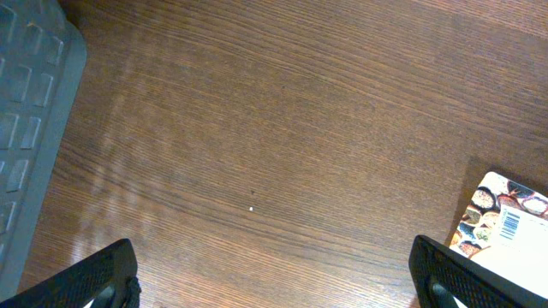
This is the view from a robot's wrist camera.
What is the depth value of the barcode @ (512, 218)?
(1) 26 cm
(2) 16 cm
(1)
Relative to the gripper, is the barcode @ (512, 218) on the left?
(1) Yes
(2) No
(2)
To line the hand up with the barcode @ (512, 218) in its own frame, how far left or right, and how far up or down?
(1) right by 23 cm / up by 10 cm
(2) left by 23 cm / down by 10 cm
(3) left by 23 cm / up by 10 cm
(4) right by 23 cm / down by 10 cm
(4)
